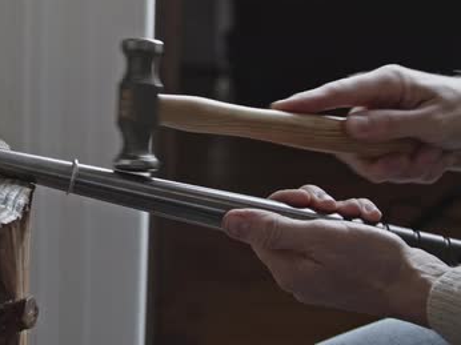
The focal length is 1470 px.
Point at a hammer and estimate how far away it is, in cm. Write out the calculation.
Pixel: (216, 119)
Edges: (120, 100), (456, 161)
Size in the image = √((456 - 120)² + (161 - 100)²) = 341 px
True size ≈ 25.1 cm
Depth = focal length × true size / size in the image = 1470 × 25.1 / 341 = 108.2 cm
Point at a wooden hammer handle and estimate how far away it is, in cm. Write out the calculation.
Pixel: (271, 127)
Edges: (159, 108), (457, 161)
Size in the image = √((457 - 159)² + (161 - 108)²) = 303 px
True size ≈ 22.4 cm
Depth = focal length × true size / size in the image = 1470 × 22.4 / 303 = 108.7 cm
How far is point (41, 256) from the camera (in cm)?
149.3
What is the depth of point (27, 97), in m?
1.46
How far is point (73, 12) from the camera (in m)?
1.42
